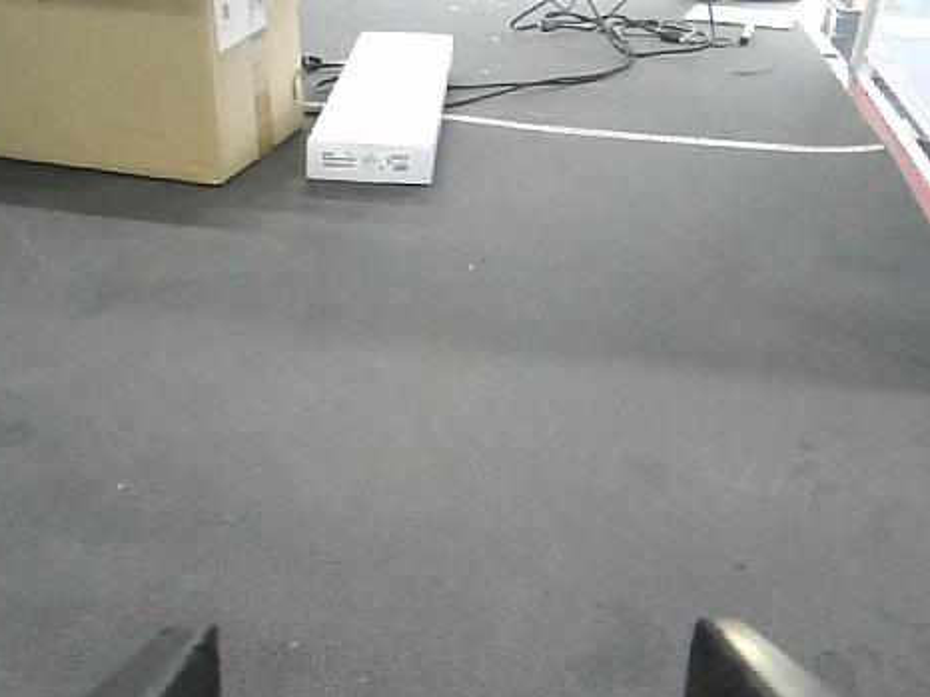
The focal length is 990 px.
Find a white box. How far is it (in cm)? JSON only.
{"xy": [376, 134], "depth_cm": 109.0}
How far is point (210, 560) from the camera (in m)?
0.552
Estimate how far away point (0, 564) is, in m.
0.544
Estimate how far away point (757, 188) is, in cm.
112.1
